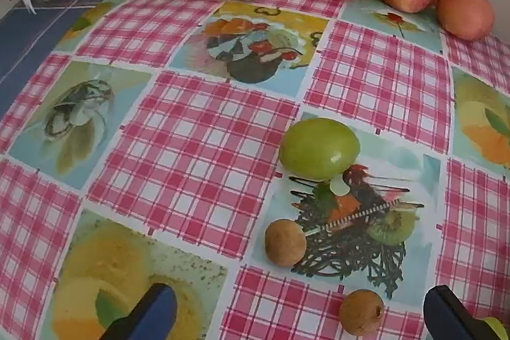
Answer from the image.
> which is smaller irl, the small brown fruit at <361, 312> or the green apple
The small brown fruit
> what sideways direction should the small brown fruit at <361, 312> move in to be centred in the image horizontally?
Left
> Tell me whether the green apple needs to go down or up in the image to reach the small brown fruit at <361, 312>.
Down
